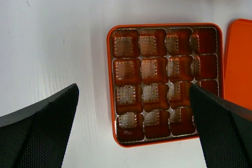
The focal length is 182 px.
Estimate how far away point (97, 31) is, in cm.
30.8
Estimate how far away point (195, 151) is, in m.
0.350
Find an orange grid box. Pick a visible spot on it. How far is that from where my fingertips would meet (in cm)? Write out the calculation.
Where the fingertips would meet: pixel (133, 90), depth ≈ 14.9 cm
Orange grid box: pixel (110, 86), depth ≈ 26.1 cm
Ahead = object depth − fingertip depth = 26.1 − 14.9 = 11.2 cm
Right of the fingertips ≈ -3.5 cm
Down from the fingertips ≈ 0.8 cm
Distance = √(ahead² + right² + down²) = √(11.2² + (-3.5)² + 0.8²) = 11.8 cm
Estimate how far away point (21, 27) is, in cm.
28.8
